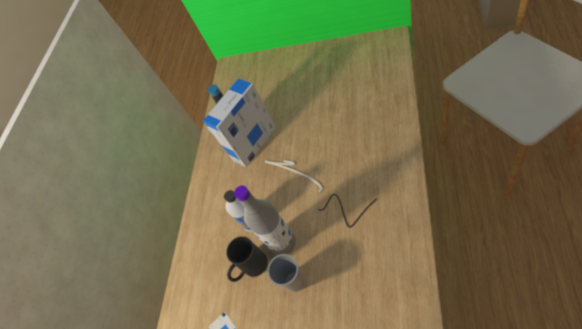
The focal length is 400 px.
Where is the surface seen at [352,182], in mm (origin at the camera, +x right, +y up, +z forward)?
(172, -49, 1121)

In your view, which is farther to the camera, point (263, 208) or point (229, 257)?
point (229, 257)

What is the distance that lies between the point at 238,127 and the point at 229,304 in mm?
480

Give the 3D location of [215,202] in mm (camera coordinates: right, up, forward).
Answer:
(-228, -116, 1212)

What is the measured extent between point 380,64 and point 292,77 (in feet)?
0.983

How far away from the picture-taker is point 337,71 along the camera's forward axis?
1353 millimetres

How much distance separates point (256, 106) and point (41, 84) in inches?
24.34

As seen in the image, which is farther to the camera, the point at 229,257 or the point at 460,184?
the point at 460,184

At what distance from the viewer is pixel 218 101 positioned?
3.807 feet

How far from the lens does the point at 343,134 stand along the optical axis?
1214mm

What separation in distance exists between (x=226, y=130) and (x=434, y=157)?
1279 millimetres

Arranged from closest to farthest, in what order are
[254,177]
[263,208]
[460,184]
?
[263,208] < [254,177] < [460,184]

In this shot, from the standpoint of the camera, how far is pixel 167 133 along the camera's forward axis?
1743 mm

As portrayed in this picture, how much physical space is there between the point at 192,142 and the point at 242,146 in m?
0.821

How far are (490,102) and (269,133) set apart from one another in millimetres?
898

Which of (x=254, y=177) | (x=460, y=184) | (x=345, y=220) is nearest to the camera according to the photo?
(x=345, y=220)

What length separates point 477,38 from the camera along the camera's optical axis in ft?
7.657

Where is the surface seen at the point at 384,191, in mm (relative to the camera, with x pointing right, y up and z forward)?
(250, -73, 1080)

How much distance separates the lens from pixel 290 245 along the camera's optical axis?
1.045 meters

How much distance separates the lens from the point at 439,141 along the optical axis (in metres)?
2.059

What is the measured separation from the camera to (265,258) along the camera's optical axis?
1.055 meters

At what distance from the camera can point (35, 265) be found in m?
1.075
